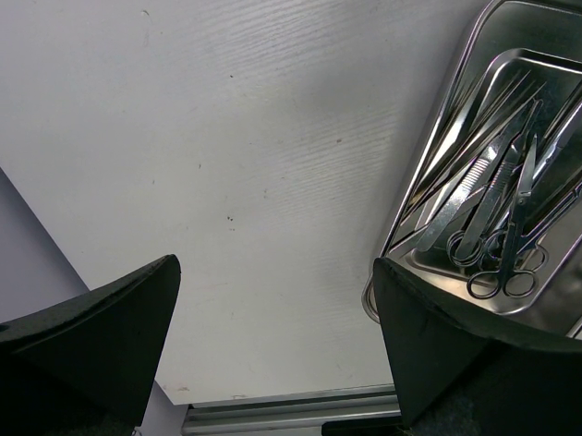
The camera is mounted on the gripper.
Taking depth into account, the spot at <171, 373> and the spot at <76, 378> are 38.4 centimeters apart.
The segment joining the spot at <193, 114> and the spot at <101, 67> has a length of 7.3 centimeters.
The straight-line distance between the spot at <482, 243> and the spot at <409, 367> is 21.1 centimeters.
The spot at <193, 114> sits 27.0 centimeters from the camera.
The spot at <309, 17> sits 23.0 centimeters from the camera.
